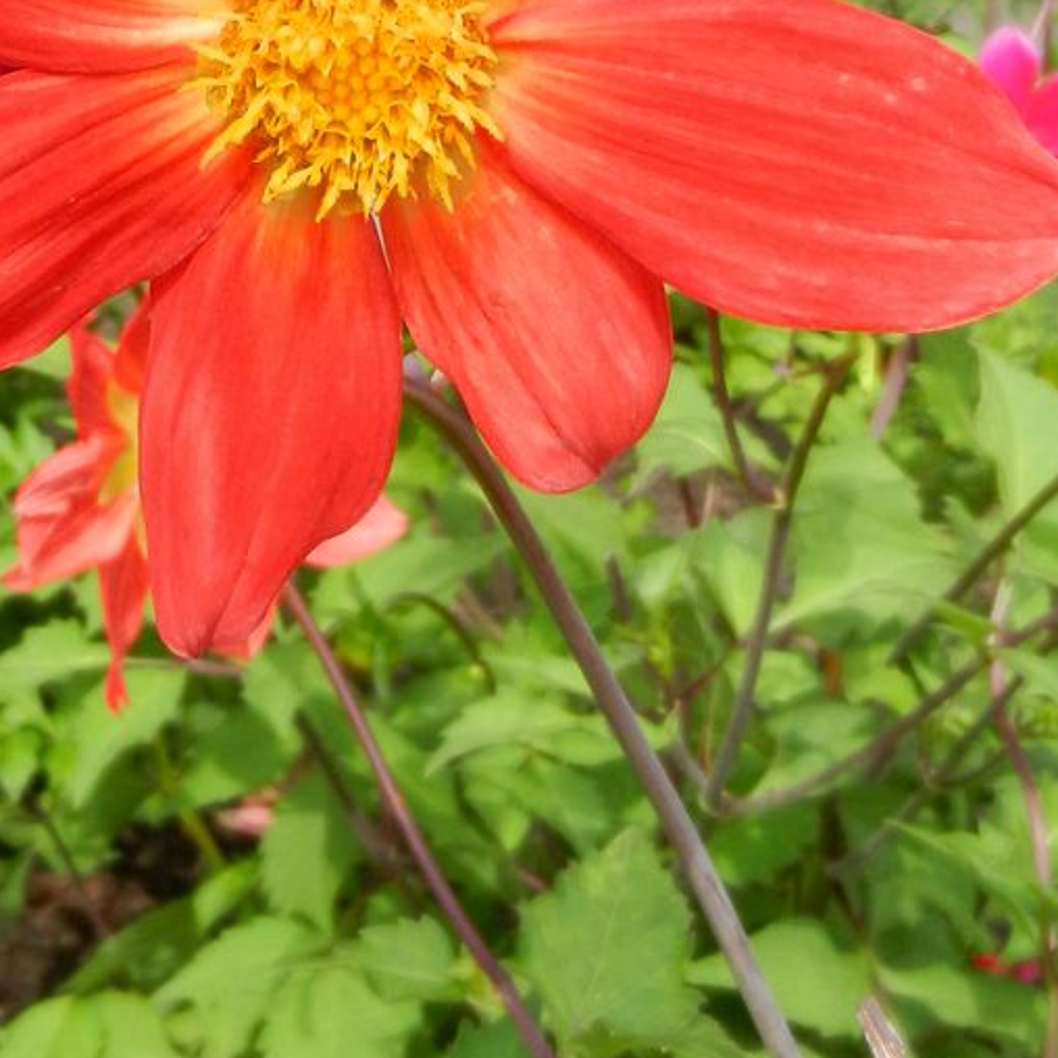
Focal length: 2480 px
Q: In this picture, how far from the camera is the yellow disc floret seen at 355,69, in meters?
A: 0.169
